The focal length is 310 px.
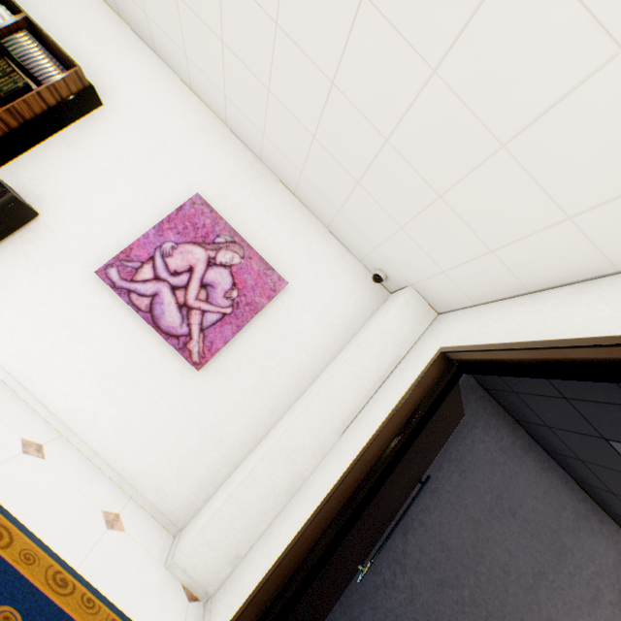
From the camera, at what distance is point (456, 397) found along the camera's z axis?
8.63 ft

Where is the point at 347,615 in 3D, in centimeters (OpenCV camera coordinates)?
(34, 277, 281)

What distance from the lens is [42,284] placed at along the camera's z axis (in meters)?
2.67

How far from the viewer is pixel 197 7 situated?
7.63ft

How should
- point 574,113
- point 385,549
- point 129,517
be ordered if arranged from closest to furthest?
point 574,113 < point 129,517 < point 385,549

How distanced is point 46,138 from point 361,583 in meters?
5.02

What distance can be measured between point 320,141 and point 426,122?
0.94m

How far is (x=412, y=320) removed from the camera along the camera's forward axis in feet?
9.76

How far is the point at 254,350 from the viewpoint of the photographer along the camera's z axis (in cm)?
299

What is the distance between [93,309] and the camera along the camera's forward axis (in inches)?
107

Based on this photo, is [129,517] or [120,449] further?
[120,449]

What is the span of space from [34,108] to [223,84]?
157 centimetres

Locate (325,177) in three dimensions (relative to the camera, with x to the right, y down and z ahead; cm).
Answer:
(13, -117, 273)

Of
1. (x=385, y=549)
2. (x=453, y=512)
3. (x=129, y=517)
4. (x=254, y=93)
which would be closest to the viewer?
(x=129, y=517)

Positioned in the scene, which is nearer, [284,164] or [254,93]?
[254,93]

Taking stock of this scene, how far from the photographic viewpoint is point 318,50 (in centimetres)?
189

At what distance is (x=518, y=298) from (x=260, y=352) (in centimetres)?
216

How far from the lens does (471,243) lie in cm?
213

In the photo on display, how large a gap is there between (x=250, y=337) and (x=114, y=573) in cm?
184

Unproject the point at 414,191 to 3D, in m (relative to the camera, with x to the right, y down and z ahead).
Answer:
(0.72, -0.82, 2.15)

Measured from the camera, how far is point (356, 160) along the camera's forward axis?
232 cm

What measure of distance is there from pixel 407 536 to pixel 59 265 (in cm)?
410

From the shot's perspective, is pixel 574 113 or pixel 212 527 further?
pixel 212 527
